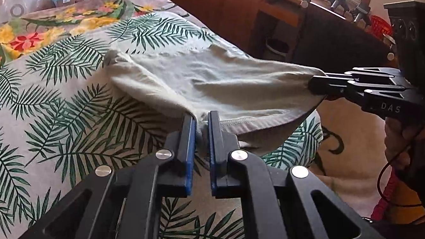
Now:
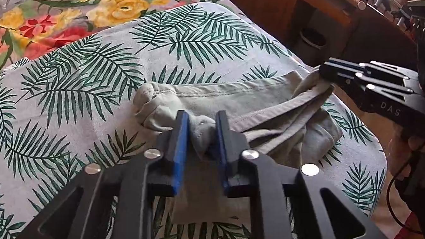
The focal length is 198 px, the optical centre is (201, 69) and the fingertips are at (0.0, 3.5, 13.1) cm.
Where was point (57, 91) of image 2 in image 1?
[54, 66]
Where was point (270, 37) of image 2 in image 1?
[217, 37]
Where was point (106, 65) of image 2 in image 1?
[89, 51]
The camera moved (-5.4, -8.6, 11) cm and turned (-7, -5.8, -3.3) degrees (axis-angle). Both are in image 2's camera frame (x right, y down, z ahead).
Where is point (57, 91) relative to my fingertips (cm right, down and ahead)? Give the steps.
Match in image 1: (54, 66)
Lens distortion: too large to triangulate
Depth by eye: about 20.4 cm
Right of the camera: about -18.7 cm
Down from the camera: about 2.8 cm
Offset = (right, down, depth) - fingertips = (-18.7, 2.8, 20.4) - (0.0, 3.5, 13.1) = (-18.7, -0.7, 7.3) cm
Between the fingers? no
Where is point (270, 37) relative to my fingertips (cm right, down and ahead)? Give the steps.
Match in image 1: (217, 37)
Lens distortion: too large to triangulate
Depth by eye: about 33.7 cm
Right of the camera: about 12.5 cm
Down from the camera: about -5.8 cm
Offset = (right, down, depth) - fingertips = (12.5, -5.8, 33.7) - (0.0, 3.5, 13.1) = (12.5, -9.3, 20.6) cm
Between the fingers? no
